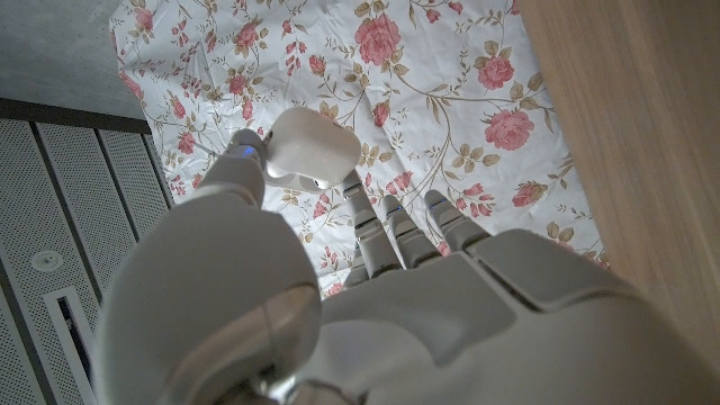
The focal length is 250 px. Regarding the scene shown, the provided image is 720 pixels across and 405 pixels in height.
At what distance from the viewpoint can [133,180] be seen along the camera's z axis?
1252mm

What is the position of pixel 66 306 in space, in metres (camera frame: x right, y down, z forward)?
(-1.053, 0.332, 0.922)

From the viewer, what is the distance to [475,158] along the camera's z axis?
1.392 ft

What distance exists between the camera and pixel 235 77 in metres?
0.58

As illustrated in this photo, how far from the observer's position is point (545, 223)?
1.297 feet

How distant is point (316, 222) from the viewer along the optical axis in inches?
21.69

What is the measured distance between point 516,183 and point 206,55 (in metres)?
0.72

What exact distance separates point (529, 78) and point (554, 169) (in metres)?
0.13

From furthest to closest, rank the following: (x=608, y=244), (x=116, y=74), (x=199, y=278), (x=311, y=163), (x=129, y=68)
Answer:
(x=116, y=74) → (x=129, y=68) → (x=608, y=244) → (x=311, y=163) → (x=199, y=278)

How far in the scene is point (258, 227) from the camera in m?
0.06

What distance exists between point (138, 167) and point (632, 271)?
70.31 inches

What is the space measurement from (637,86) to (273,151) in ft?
1.05

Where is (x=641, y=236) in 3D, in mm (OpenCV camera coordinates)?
(331, 30, 289)

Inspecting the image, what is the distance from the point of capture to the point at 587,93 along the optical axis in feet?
0.95

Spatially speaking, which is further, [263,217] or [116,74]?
[116,74]

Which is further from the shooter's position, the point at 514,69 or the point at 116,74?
the point at 116,74

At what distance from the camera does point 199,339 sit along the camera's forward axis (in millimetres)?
41

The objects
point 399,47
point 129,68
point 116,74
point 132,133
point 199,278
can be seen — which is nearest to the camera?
point 199,278

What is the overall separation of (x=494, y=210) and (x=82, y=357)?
1414mm

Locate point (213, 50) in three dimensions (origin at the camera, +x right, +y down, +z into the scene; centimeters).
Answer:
(-33.9, -35.0, 60.5)

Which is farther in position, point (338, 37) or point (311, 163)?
point (338, 37)

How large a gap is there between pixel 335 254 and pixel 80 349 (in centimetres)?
110.6

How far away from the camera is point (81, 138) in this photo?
1129 millimetres
